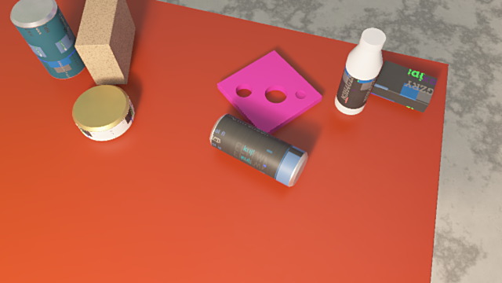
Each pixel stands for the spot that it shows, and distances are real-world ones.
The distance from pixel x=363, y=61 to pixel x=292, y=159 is 16.0 cm.
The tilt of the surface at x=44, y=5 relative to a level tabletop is 0 deg.
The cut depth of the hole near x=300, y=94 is 0.5 cm.
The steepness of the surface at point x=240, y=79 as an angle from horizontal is 0 deg.
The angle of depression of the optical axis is 61 deg.
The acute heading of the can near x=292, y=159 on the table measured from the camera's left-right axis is 30 deg.
